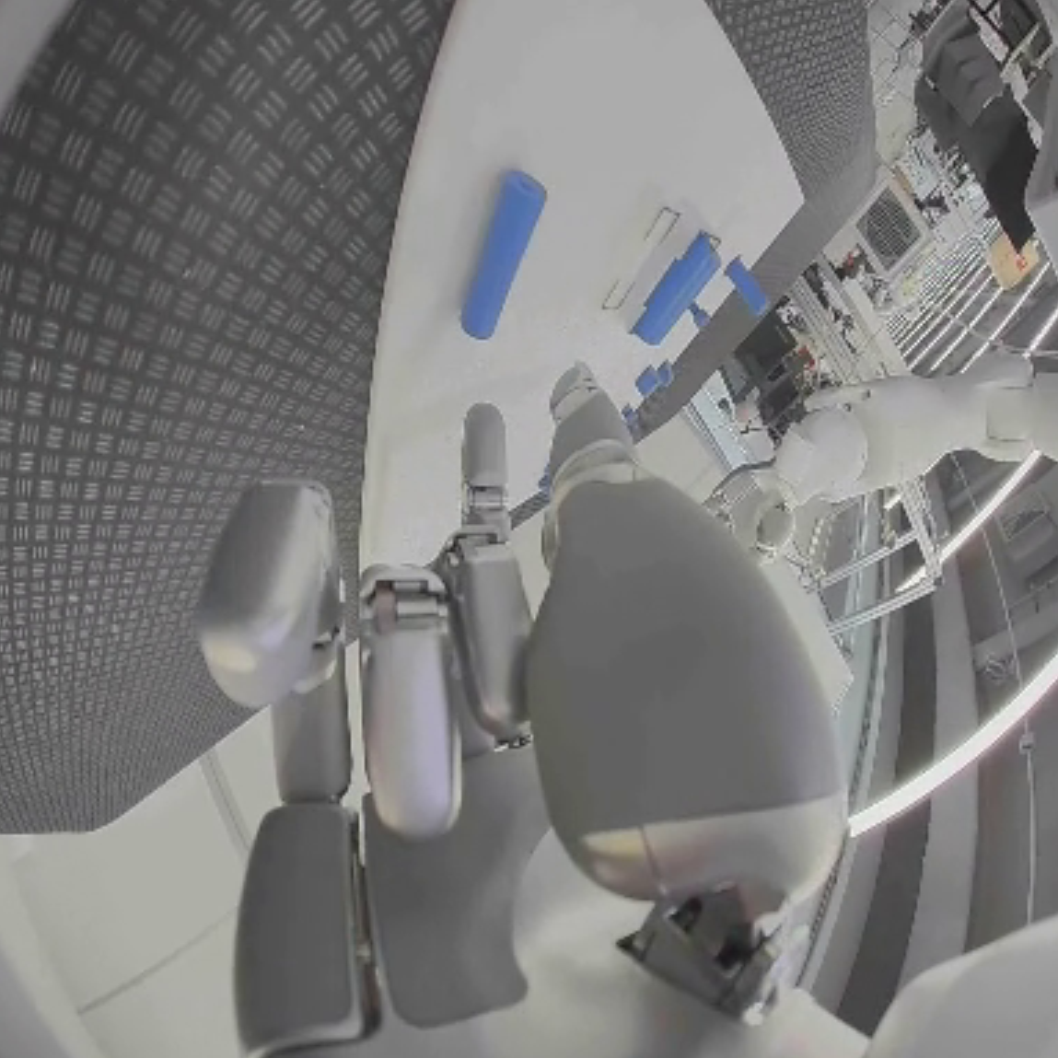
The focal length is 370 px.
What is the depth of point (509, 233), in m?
0.104
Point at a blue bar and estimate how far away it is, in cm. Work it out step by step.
Location: (501, 249)
Opposite edges: (474, 334), (527, 174)
Apparent span = sqrt((527 - 474)^2 + (334 - 174)^2) = 169 px
Real span: about 5.0 cm
Distance from the camera = focal length * real span / apparent span = 370 * 5.0 / 169 = 10.9 cm
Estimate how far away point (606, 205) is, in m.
0.137
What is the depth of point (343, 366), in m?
0.123
